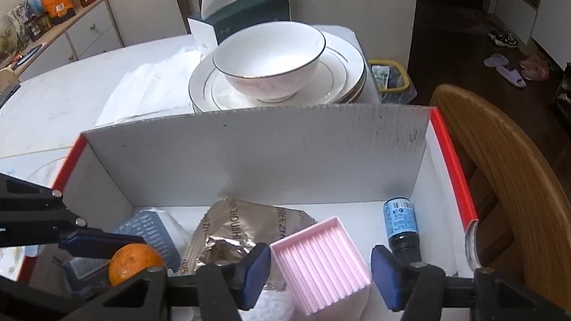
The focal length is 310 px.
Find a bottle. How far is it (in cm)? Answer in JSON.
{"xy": [397, 210], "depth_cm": 24.4}
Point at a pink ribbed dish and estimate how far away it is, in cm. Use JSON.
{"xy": [320, 262], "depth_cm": 15.4}
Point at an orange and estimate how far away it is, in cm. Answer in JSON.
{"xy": [131, 259], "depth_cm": 14.9}
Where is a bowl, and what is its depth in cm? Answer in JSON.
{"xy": [267, 61], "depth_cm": 33.0}
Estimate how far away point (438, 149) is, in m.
0.187
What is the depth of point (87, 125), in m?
0.383
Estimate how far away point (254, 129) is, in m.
0.211
